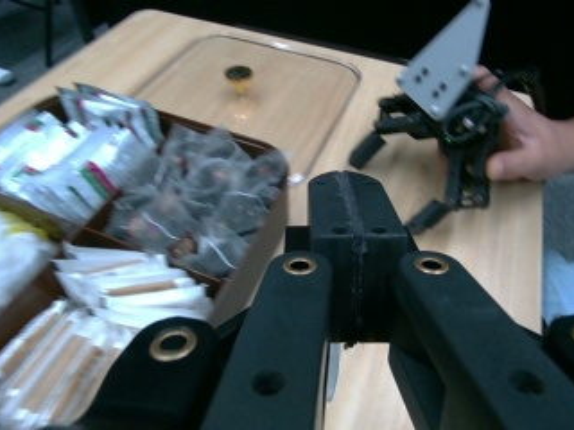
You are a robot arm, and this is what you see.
At which pixel can you see any stick packs, and how far away, in centimeters? Answer "absent" if you can't see it.
=> [49, 368], 23.3 centimeters
